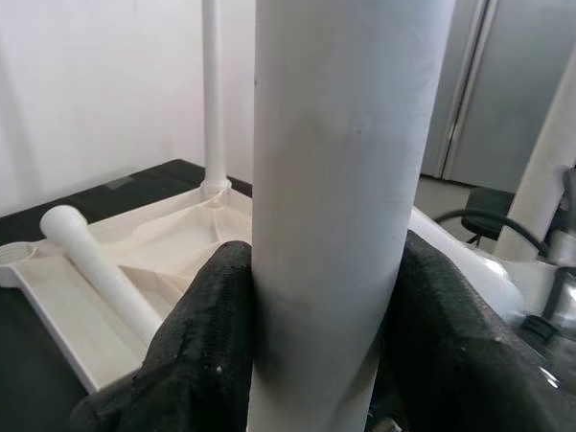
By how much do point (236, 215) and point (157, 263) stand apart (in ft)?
0.497

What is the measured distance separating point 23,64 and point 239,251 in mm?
616

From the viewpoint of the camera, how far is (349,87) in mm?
58

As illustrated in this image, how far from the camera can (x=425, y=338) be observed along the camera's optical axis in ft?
0.212

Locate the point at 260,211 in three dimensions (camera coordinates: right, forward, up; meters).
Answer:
(-0.005, 0.072, 0.001)

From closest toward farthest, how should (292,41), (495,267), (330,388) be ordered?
(292,41) < (330,388) < (495,267)

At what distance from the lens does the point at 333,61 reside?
5.7cm

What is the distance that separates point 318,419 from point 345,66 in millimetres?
70

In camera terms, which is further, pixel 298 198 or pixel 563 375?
pixel 563 375

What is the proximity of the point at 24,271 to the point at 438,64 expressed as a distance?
517mm

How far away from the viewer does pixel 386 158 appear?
62 millimetres

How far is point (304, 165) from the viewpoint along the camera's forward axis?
63mm

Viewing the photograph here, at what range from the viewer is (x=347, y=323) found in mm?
72

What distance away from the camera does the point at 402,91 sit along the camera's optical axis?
0.192 ft

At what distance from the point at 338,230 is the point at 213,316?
2.5 cm

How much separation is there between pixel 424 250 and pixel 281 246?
3.0 centimetres

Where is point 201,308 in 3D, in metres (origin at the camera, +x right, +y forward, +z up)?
(-0.015, 0.066, -0.016)

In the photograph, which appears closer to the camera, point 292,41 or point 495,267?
point 292,41

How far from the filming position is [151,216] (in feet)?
1.835

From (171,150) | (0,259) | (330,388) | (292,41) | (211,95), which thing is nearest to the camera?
(292,41)

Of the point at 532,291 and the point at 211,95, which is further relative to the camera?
the point at 211,95

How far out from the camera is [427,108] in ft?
0.202

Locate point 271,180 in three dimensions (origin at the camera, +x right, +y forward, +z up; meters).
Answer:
(-0.003, 0.067, 0.006)
